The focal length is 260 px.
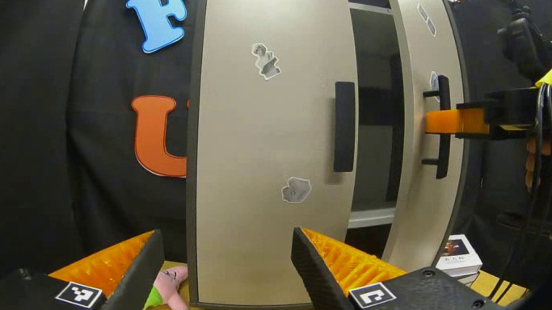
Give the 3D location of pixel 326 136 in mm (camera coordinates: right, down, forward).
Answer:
(78, -32, 393)

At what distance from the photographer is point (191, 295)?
402 millimetres

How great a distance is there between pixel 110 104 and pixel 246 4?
62.6 cm

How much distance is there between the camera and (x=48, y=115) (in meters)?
0.542

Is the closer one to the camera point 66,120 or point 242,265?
point 242,265

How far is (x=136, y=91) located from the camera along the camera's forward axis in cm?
73.7

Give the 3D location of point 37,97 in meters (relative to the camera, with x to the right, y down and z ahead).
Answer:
(-0.683, -0.164, 0.491)

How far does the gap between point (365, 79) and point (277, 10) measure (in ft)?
1.399

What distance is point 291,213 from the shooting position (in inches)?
15.81

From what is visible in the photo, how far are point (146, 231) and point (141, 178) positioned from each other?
8.57 inches

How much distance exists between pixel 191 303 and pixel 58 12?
1.014 meters

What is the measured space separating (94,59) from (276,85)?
737mm

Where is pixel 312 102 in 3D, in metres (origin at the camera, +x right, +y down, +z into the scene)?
(0.057, -0.090, 0.385)

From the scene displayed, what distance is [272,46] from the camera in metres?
0.368

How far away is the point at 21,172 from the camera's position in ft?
1.466

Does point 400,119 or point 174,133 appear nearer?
point 400,119

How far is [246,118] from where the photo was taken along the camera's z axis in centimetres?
37.7

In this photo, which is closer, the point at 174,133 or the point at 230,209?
the point at 230,209

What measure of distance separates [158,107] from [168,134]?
0.345ft

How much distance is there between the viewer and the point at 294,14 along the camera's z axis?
0.365 meters

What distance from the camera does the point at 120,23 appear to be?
27.26 inches
